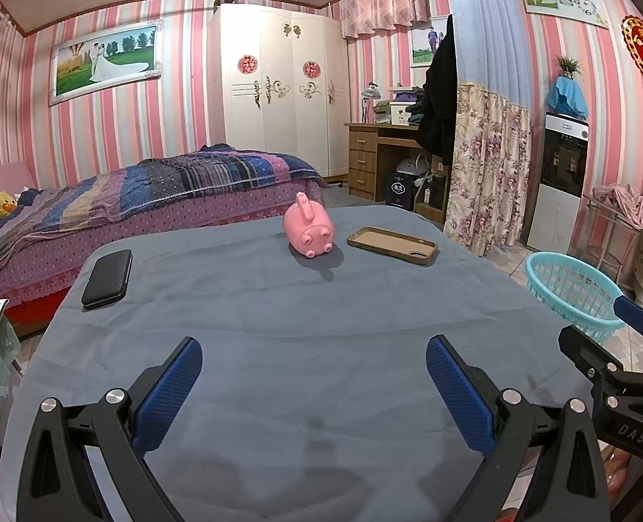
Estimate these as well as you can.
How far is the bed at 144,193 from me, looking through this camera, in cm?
About 100.2 cm.
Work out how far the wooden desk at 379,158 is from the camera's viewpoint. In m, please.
About 2.345 m.
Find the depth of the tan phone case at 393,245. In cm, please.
About 46.3 cm.
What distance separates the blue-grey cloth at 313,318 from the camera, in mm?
About 306 mm.
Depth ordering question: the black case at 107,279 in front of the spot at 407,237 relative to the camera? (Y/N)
Y.
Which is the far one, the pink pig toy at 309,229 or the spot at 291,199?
The spot at 291,199.
